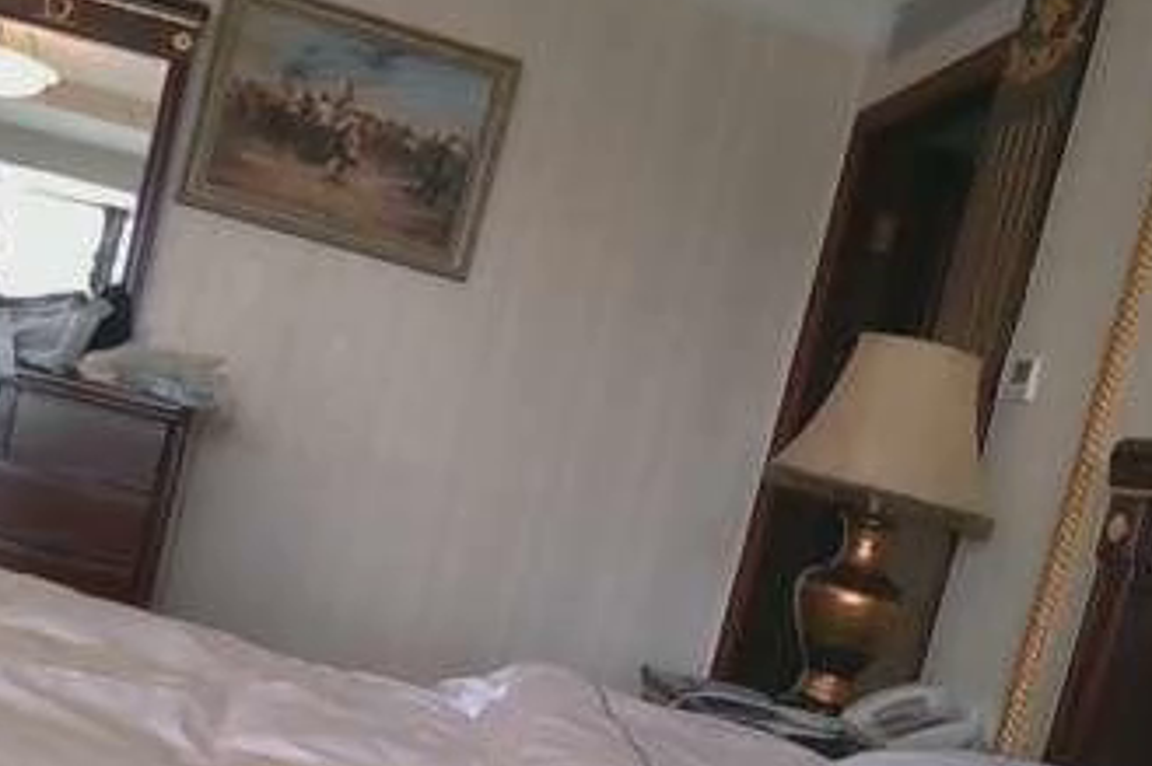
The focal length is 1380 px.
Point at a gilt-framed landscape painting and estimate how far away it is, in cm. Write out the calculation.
Position in the image: (351, 127)
Endpoints: (207, 87), (493, 169)
Apparent size = sqrt((493 - 207)^2 + (169 - 87)^2) = 298 px
True size ≈ 79.6 cm
Depth = focal length * true size / apparent size = 1380 * 79.6 / 298 = 368.6 cm
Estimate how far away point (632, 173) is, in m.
3.820
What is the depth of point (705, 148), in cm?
383.5
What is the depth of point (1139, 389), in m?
2.288
